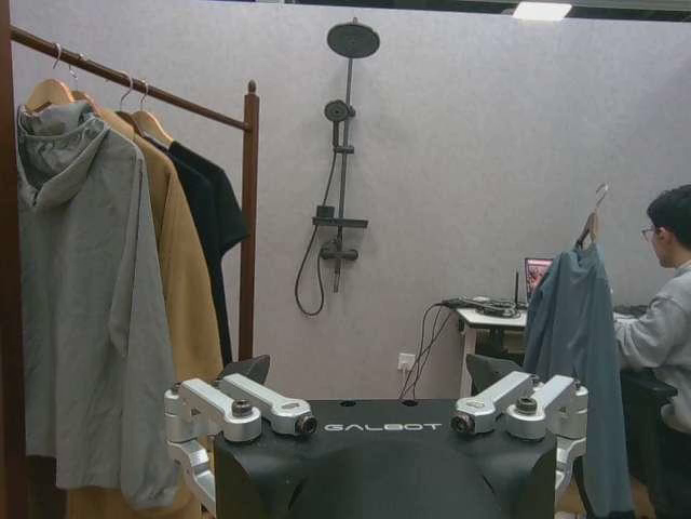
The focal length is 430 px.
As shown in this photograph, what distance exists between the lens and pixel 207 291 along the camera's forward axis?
84.2 cm

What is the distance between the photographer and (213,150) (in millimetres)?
2193

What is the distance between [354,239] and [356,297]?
1.010ft

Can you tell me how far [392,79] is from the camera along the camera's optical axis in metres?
2.140

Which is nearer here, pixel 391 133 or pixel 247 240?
pixel 247 240

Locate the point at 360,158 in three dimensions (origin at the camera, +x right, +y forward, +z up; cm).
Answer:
(6.3, 218.2, 55.0)

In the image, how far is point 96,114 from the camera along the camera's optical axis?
2.487 ft

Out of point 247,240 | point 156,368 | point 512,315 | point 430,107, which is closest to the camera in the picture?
point 156,368

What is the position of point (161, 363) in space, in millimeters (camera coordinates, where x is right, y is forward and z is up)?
(-315, 716, -166)

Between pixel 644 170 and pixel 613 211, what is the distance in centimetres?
25.2

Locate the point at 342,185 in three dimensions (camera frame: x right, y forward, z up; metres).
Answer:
(-0.025, 2.144, 0.404)

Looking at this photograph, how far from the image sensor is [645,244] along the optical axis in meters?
2.141

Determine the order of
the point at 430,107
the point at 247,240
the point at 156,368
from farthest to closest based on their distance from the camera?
the point at 430,107 → the point at 247,240 → the point at 156,368

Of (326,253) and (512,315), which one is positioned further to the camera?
(326,253)

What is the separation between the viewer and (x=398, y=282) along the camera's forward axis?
2.239m

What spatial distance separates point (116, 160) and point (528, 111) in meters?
2.018

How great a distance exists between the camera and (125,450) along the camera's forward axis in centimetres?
71.3

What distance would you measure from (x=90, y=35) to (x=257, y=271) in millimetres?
1479

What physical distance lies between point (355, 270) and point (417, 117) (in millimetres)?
844

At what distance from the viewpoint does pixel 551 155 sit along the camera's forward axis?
215.7cm

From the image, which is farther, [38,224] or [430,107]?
[430,107]

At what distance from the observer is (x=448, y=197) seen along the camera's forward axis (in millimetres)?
2190

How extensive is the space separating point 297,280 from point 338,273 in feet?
0.777
